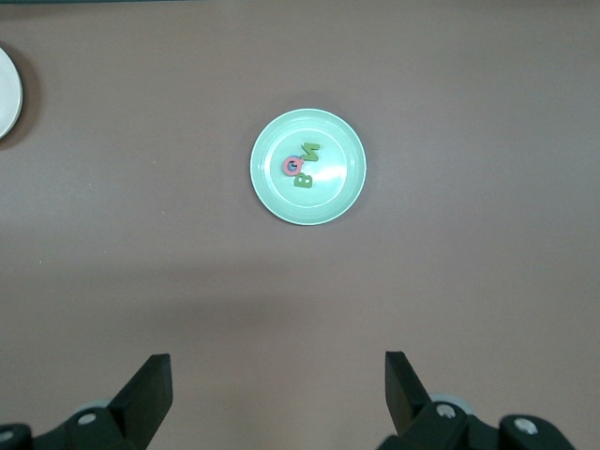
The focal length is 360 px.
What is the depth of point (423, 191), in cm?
64.6
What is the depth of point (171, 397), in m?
0.148
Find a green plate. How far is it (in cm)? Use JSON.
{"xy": [337, 197], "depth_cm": 63.6}
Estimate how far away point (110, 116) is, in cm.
64.0
